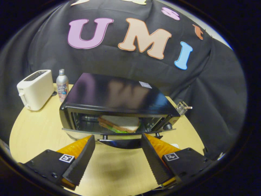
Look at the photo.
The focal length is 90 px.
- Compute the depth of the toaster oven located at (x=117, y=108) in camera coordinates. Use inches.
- 7.4 inches
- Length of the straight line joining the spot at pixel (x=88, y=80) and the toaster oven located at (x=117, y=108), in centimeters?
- 15.6 centimeters
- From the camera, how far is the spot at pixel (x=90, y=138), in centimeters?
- 11.4 centimeters
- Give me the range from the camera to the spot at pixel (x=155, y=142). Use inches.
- 4.4 inches
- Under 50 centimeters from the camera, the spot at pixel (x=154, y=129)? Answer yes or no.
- Yes
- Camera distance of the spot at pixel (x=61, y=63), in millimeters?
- 441 millimeters
